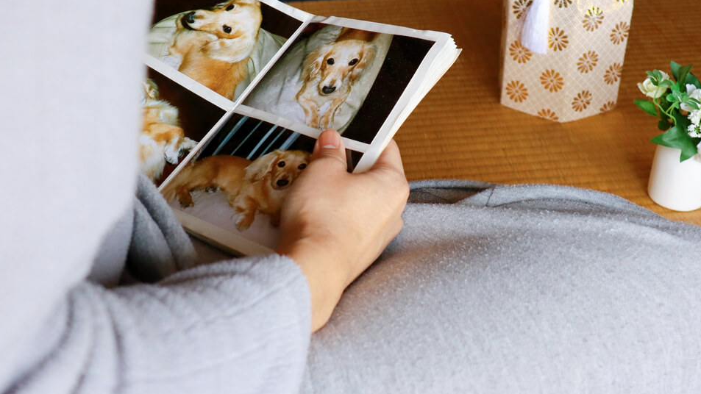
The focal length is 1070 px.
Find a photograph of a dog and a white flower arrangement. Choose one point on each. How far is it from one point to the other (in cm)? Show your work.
Photograph of a dog: pixel (341, 78), depth ≈ 73.2 cm
White flower arrangement: pixel (694, 112), depth ≈ 91.5 cm
Difference in the image plane ≈ 29.9 cm
Depth difference = 91.5 − 73.2 = 18.3 cm
Straight-line distance = √(difference in the image plane² + depth difference²) = √(29.9² + 18.3²) = 35.1 cm
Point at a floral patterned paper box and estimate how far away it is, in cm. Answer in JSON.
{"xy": [567, 4], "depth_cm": 103.3}
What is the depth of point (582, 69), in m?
1.069
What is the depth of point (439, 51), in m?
0.714
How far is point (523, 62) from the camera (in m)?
1.091
